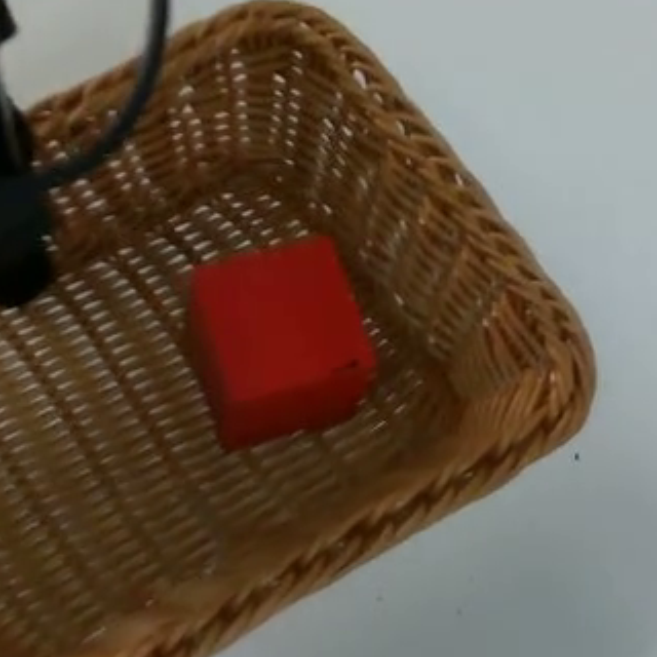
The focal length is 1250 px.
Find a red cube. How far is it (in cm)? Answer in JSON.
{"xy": [280, 341], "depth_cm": 46.2}
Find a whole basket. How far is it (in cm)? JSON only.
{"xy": [430, 489], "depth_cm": 40.3}
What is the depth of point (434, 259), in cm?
48.4
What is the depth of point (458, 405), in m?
0.50
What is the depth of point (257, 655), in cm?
49.3
